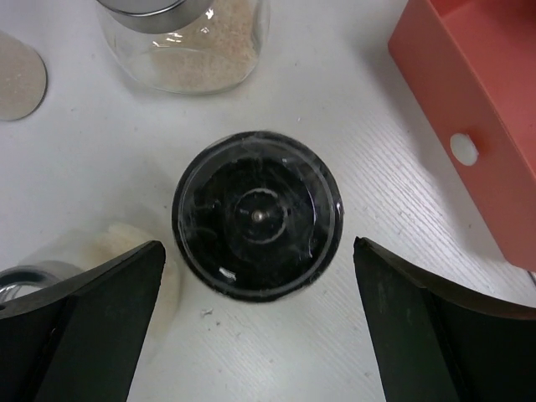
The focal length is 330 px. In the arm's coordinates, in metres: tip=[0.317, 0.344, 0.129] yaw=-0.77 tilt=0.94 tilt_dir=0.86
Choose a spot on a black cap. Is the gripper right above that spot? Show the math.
Black cap: at (257, 218)
Going straight down, the gripper lands at: (258, 246)
Gap right in the picture ≈ 0.004 m
Gap up in the picture ≈ 0.012 m
Picture right, in the arm's axes = (cos(yaw), sin(yaw)) = (cos(-0.77), sin(-0.77)) = (0.718, -0.696)
Picture up, in the arm's axes = (-sin(yaw), cos(yaw)) = (0.696, 0.718)
Move = gap right * picture right + gap up * picture up = 0.004 * (0.718, -0.696) + 0.012 * (0.696, 0.718) = (0.011, 0.006) m
Goal = tip + move = (0.317, 0.344) + (0.011, 0.006) = (0.328, 0.350) m
Length of the move = sqrt(0.011^2 + 0.006^2) = 0.013 m
Lined up (within 0.02 m)? 0.013 < 0.02, so yes
